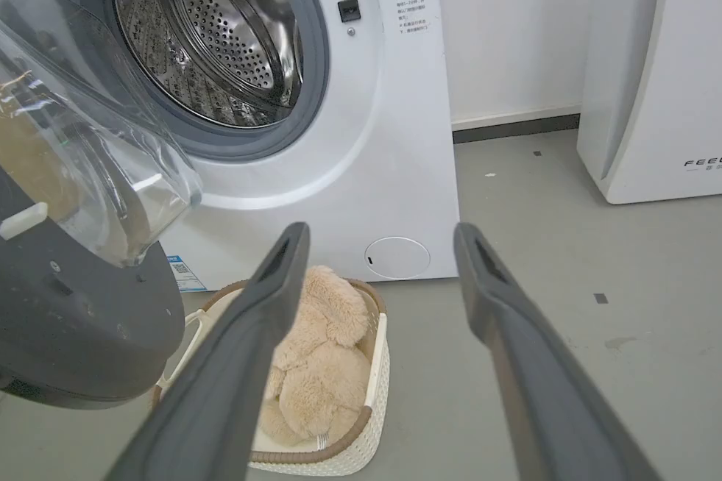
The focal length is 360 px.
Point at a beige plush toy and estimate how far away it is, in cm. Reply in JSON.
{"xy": [319, 375], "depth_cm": 47.3}
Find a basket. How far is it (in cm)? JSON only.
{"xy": [321, 457], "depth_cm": 36.8}
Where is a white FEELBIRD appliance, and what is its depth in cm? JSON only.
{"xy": [715, 101], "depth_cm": 54.8}
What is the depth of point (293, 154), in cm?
53.5
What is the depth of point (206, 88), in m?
0.771
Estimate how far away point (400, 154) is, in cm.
49.3
